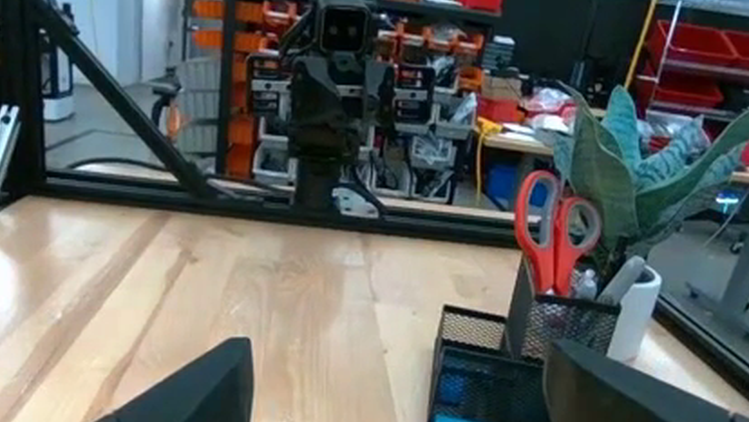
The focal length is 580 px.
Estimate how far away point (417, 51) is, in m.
2.184
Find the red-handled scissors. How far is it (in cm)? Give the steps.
Position in the image: (567, 223)
Opposite edges: (516, 218), (586, 254)
Apparent size = sqrt((586 - 516)^2 + (254 - 218)^2) = 79 px
True size: about 6.1 cm
Depth = focal length * true size / apparent size = 580 * 6.1 / 79 = 44.8 cm
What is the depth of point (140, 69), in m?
5.450
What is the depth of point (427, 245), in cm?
73.4
